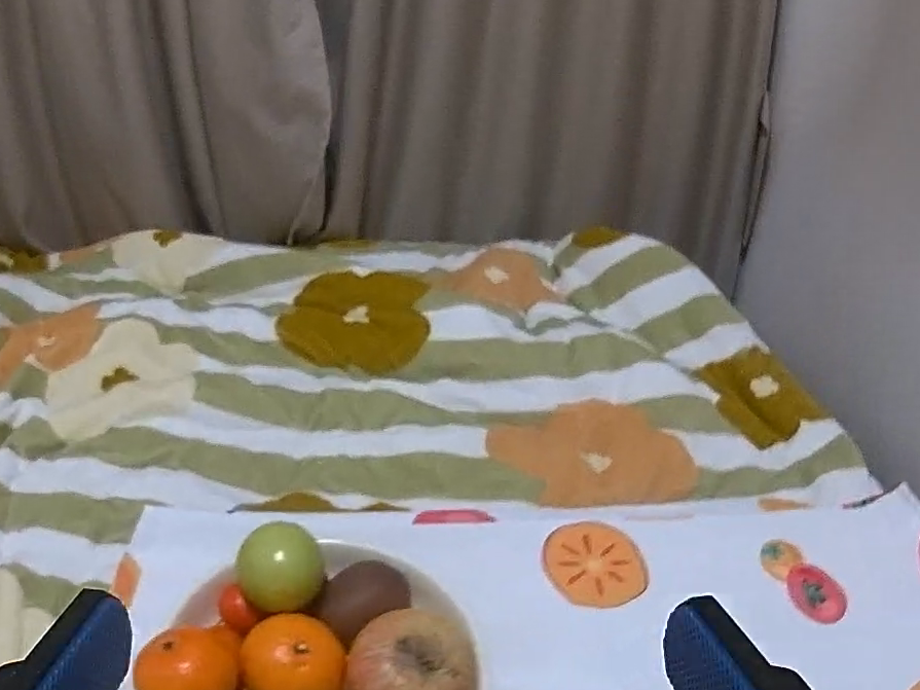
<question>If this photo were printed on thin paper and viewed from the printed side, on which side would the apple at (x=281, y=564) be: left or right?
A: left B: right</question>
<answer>A</answer>
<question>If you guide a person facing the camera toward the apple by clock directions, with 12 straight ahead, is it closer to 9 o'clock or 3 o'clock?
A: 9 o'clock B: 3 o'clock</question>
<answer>B</answer>
